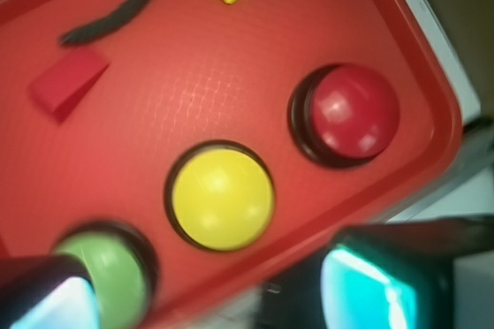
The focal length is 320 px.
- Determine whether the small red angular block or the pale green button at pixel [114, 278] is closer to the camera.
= pale green button
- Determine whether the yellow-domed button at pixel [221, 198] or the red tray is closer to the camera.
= yellow-domed button
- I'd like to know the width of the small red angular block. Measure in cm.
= 3.3
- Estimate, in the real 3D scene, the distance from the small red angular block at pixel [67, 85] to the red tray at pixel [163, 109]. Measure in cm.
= 7.8
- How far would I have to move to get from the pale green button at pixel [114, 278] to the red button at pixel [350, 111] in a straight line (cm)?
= 20.7
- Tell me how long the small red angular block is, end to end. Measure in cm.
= 6.2
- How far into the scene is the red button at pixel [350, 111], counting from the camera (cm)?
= 23.4
